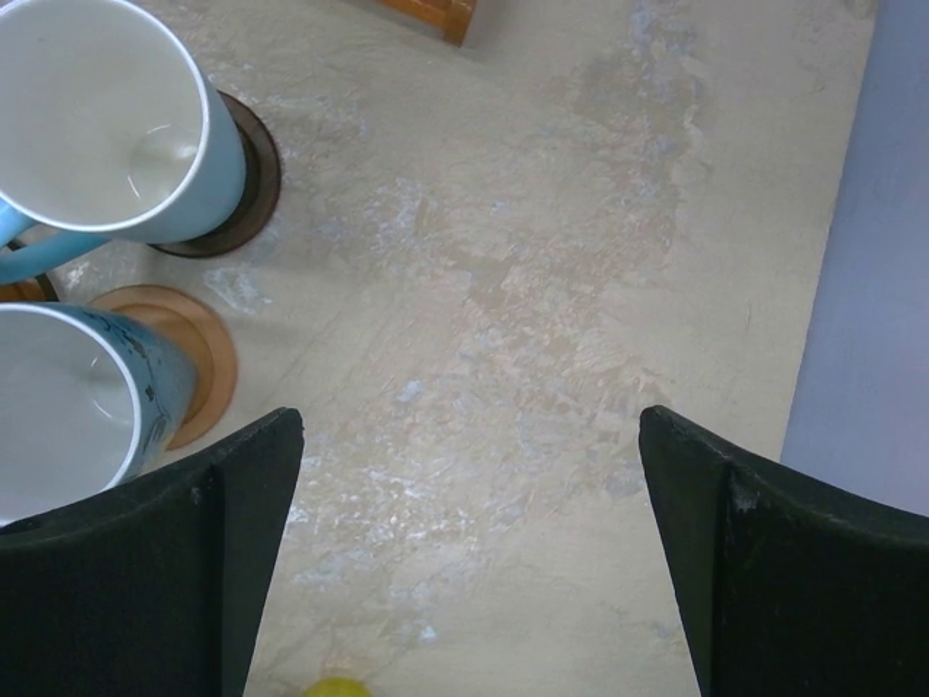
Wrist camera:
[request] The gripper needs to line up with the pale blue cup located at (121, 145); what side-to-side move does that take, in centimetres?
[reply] left by 17.1
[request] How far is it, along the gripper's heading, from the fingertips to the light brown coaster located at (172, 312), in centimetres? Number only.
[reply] 12.7
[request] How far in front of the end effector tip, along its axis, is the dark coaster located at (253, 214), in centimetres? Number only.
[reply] 17.1
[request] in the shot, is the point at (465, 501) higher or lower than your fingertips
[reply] lower
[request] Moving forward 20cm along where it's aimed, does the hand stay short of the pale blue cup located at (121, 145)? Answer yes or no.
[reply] no
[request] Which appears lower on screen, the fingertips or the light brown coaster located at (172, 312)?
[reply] the fingertips
